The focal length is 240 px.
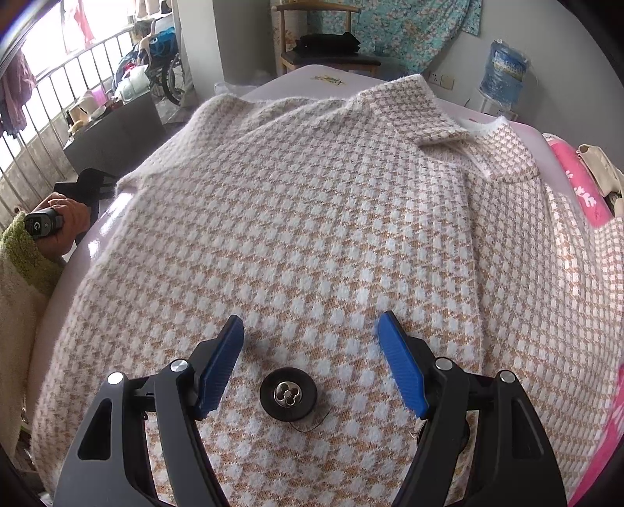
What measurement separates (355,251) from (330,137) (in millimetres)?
128

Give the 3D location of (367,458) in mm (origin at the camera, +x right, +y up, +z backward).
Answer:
(28, -97, -84)

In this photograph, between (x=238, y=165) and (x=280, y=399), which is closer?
(x=280, y=399)

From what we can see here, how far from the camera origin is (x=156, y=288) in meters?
0.14

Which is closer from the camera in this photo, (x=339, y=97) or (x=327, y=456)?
(x=327, y=456)

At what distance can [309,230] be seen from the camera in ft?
0.52

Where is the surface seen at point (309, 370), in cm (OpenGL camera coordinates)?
(0.0, -5.6, -11.1)

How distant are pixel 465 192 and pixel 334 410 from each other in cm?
20.0

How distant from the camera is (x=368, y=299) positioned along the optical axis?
129 millimetres

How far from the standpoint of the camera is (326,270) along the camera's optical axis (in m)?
0.14

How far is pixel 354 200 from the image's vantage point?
171 millimetres

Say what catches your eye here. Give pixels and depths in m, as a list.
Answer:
- button [289,394]: 0.101 m
- checked coat [332,218]: 0.163 m

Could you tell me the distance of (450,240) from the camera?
0.491 feet

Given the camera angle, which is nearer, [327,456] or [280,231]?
[327,456]

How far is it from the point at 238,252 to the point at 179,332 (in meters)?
0.06

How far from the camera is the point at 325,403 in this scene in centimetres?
10.2

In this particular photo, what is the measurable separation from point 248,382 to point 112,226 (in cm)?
20.4

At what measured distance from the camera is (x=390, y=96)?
233mm
